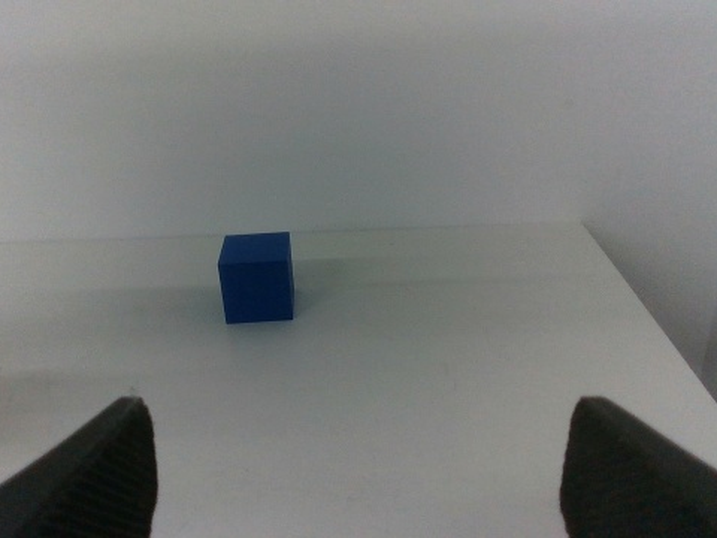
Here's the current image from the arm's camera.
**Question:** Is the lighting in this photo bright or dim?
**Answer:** Rather dim

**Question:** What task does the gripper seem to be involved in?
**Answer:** It seems to be approaching a blue block, perhaps to pick it up.

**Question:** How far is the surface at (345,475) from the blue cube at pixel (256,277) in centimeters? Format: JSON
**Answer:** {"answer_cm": 17.3}

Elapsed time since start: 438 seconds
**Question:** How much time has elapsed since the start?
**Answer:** 438 seconds

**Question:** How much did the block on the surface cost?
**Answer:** The photo can't show what the block cost, so I can't tell.

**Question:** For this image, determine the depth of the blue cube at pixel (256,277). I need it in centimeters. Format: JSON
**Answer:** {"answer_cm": 48.6}

